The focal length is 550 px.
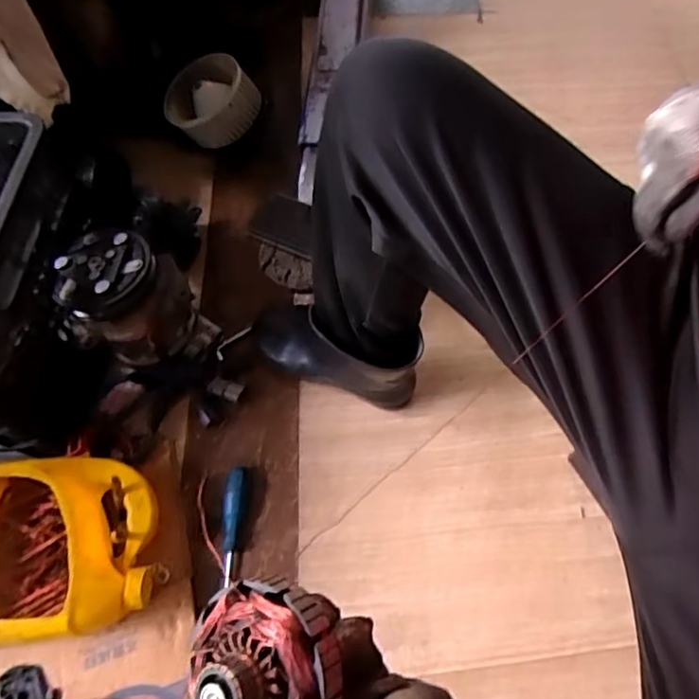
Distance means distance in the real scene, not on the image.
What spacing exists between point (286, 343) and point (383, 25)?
2.814 ft

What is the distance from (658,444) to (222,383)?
58.4 cm

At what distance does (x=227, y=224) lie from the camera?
3.106 ft

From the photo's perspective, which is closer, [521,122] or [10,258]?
[521,122]

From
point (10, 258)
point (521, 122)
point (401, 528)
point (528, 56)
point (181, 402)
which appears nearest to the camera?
point (521, 122)

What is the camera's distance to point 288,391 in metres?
0.815

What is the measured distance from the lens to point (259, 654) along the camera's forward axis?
264 millimetres

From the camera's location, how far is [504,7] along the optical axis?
3.795 feet

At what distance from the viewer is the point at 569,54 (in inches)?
43.16

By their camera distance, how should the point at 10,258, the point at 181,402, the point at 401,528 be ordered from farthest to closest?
the point at 181,402
the point at 401,528
the point at 10,258

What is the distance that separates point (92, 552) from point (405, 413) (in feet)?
1.284

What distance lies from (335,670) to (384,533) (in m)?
0.480

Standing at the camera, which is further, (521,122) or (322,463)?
(322,463)

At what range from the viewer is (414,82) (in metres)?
0.363

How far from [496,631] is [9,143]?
0.820m

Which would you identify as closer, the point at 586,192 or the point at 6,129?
the point at 586,192

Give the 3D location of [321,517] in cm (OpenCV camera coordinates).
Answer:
(-2.8, 20.8, 74.4)

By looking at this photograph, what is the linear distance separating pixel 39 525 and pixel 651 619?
2.172ft

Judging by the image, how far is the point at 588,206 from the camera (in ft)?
1.350

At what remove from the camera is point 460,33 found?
1.146 meters

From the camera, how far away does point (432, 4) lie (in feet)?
3.965

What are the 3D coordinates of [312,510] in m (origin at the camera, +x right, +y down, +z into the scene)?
(-0.040, 0.200, 0.746)

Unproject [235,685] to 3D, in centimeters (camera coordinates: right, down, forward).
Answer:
(-4.4, 13.6, 25.6)
